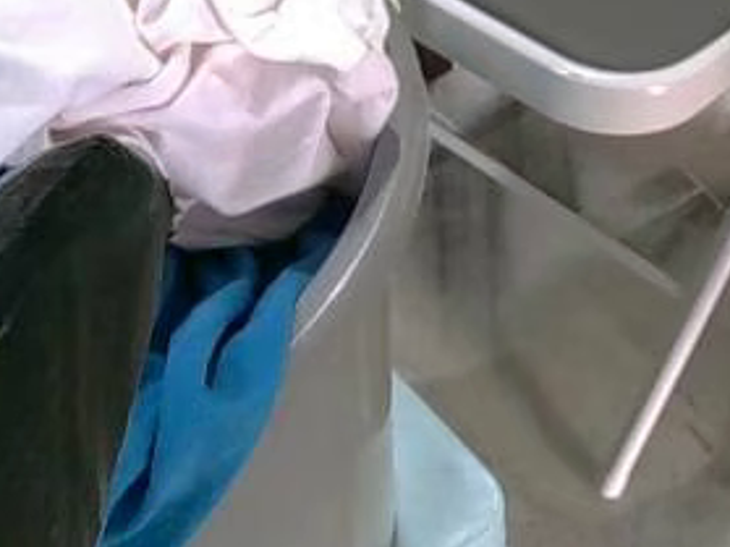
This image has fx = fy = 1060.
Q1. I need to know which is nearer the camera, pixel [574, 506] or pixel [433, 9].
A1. pixel [433, 9]

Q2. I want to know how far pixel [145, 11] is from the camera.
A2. roughly 28.7 centimeters

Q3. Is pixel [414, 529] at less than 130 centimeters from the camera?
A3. yes

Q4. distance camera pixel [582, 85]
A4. roughly 60.1 centimeters

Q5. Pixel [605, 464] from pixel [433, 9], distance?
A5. roughly 44.1 centimeters

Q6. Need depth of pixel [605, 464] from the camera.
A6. roughly 90.5 centimeters

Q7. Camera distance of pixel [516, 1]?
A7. roughly 64.8 centimeters

